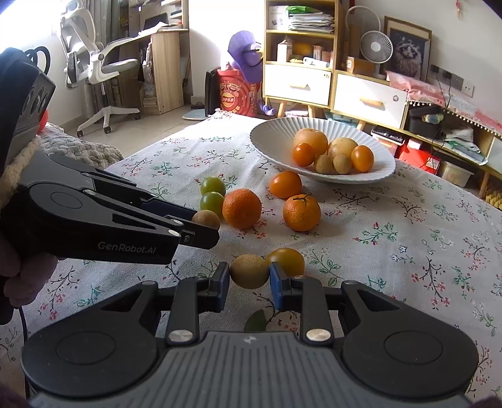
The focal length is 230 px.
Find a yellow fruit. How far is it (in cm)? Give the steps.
Position in the image: (248, 269)
Opposite edges: (249, 254), (249, 289)
Apparent size = 289 − 254 = 35 px
Real size ≈ 2.1 cm
Depth = focal length × real size / apparent size = 230 × 2.1 / 35 = 13.8 cm
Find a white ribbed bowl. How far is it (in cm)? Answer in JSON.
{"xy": [272, 136], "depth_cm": 33.8}
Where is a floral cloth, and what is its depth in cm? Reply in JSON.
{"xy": [410, 235], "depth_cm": 21.0}
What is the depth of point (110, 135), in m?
1.384
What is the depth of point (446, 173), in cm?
89.0
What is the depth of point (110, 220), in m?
0.091
